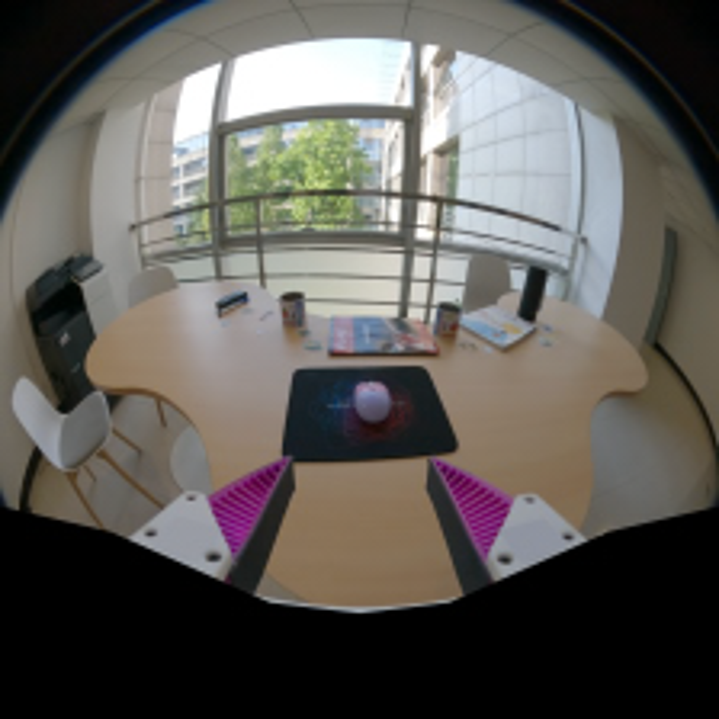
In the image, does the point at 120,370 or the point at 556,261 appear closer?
the point at 120,370

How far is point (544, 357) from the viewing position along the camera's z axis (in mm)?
700

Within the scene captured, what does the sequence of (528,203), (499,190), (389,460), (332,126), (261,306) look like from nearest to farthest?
(389,460) → (261,306) → (332,126) → (499,190) → (528,203)

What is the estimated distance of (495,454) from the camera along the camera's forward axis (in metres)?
0.43

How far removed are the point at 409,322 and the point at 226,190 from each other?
6.363 ft

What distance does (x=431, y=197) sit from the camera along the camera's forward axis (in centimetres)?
166.1

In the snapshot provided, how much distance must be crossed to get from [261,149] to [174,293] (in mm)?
1356

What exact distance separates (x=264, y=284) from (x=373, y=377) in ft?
5.81

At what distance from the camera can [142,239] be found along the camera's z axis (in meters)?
1.83

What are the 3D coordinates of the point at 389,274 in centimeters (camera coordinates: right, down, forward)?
(22.9, -64.1, 206.9)

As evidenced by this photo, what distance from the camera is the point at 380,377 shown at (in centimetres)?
60.5

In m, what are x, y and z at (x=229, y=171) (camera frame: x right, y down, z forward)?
(-1.021, -1.464, 1.650)

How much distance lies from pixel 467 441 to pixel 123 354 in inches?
37.98

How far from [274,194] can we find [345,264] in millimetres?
767

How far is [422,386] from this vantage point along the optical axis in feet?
1.91

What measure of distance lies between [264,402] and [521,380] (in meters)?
0.59

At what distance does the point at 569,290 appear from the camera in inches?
76.85

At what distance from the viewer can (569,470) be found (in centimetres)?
37.6

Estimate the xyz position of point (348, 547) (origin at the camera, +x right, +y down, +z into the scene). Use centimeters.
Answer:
(-1.5, 24.2, 30.0)

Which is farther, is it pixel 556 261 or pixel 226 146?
pixel 556 261

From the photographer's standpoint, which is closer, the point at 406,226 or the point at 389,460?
the point at 389,460

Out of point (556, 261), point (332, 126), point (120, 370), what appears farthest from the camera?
point (556, 261)

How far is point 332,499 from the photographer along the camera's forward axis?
36.2cm
